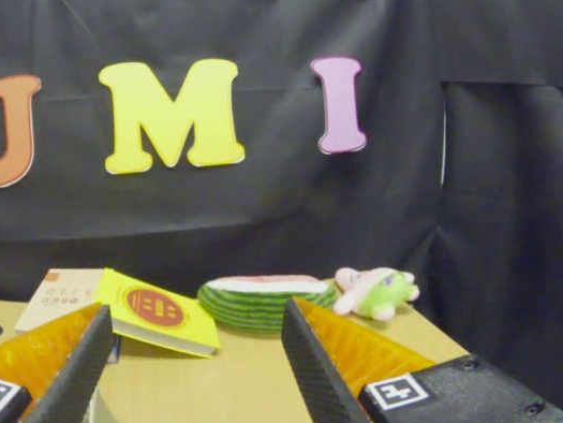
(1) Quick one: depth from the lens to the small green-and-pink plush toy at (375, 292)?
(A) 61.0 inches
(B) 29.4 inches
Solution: B
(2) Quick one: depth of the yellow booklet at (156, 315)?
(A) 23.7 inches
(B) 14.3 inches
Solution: A
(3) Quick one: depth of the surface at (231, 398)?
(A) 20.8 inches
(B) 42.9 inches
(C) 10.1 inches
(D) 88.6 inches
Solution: A
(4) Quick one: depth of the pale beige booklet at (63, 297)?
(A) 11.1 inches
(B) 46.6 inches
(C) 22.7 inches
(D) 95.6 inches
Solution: C
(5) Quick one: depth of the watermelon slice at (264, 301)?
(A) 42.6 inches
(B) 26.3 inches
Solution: B
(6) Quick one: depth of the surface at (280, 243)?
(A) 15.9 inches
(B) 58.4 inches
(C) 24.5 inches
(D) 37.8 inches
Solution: D
